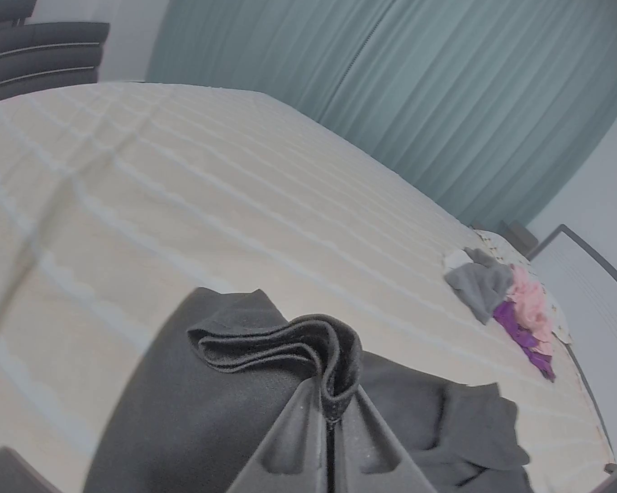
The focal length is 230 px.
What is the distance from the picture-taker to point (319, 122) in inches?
58.28

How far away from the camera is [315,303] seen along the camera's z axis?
245 millimetres

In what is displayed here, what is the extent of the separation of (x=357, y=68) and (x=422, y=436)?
1691mm

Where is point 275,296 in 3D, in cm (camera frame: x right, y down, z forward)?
(-3.3, 4.9, 22.9)

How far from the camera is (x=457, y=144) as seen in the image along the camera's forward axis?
1.281 metres

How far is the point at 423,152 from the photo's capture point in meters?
1.379

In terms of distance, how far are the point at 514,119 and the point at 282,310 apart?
5.913ft

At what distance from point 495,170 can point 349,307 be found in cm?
167.6

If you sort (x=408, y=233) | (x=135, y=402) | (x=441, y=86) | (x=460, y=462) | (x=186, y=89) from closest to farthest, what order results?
1. (x=135, y=402)
2. (x=460, y=462)
3. (x=408, y=233)
4. (x=186, y=89)
5. (x=441, y=86)

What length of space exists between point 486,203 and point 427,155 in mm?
566

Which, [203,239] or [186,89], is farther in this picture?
[186,89]

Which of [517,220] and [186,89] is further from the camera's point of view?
[517,220]

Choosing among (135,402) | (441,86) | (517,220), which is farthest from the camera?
(517,220)

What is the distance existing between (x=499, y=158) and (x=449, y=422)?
1.720 m

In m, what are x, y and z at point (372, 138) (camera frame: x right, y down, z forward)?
(0.405, -0.715, 1.441)

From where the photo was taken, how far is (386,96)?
1280 mm

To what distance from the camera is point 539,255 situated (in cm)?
108.4

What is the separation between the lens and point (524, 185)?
1232 mm

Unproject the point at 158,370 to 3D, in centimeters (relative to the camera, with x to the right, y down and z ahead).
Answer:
(-9.7, 7.6, 12.4)

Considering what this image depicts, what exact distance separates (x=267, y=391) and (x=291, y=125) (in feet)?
2.962

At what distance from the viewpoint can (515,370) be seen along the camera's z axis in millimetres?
328

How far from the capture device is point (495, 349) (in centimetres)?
35.1

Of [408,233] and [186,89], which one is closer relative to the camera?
[408,233]
